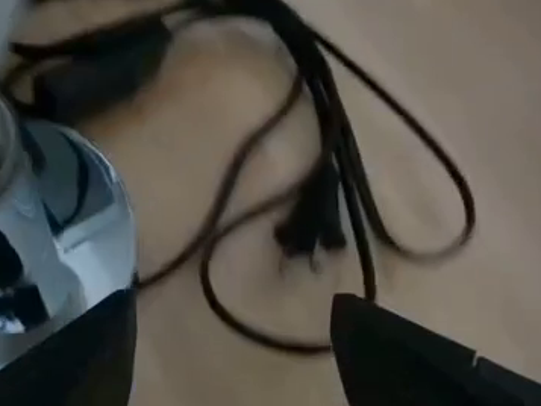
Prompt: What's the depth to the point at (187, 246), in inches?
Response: 7.3 inches.

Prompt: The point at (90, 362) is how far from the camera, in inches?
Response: 2.7 inches.

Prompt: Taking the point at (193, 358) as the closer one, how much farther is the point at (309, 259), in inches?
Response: 1.2 inches.

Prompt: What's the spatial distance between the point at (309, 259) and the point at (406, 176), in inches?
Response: 2.4 inches.

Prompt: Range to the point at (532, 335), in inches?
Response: 7.8 inches.

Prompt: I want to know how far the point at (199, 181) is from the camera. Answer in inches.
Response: 7.9 inches.

